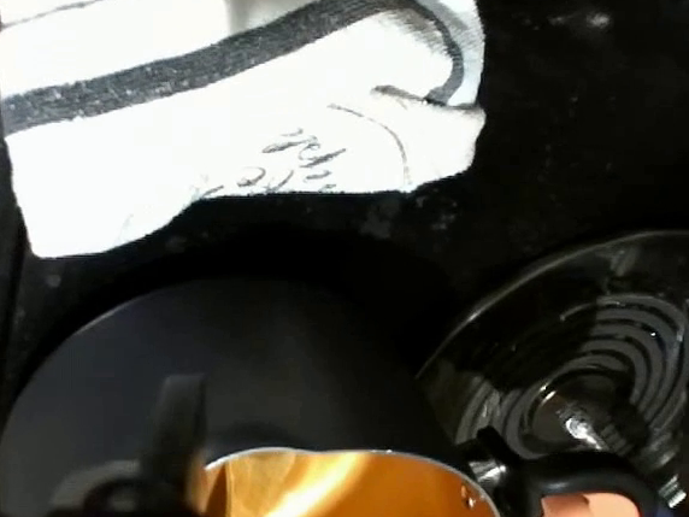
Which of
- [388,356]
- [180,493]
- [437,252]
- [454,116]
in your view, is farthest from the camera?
[437,252]

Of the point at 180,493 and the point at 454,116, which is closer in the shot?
the point at 180,493

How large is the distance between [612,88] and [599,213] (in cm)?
8.0

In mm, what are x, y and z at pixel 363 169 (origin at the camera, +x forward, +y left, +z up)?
(372, -7, 37)

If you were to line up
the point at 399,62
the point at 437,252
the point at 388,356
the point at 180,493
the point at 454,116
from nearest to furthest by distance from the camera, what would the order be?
the point at 180,493
the point at 399,62
the point at 454,116
the point at 388,356
the point at 437,252

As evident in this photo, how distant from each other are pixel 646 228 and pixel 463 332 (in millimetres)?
123

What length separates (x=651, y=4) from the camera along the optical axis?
1.484 ft

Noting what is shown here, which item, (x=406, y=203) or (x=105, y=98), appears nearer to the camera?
(x=105, y=98)

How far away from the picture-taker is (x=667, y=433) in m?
0.663

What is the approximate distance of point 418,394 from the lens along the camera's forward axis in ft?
1.380

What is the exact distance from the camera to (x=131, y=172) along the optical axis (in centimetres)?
32.2

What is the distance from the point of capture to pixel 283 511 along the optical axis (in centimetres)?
53.5

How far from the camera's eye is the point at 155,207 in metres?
0.339

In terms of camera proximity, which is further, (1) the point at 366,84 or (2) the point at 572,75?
(2) the point at 572,75

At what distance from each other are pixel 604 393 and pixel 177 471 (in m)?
0.528

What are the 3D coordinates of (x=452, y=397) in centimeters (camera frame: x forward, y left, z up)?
(54.9, -6.6, -8.6)

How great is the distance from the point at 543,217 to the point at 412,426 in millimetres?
181

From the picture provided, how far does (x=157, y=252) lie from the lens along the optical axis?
0.420 metres

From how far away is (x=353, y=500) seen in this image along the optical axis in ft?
1.727

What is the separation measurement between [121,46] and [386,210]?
19.5cm

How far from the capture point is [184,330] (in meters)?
0.387

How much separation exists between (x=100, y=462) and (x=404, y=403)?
13.5 centimetres

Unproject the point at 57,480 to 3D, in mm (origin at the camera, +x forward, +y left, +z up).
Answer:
(354, 119, -92)
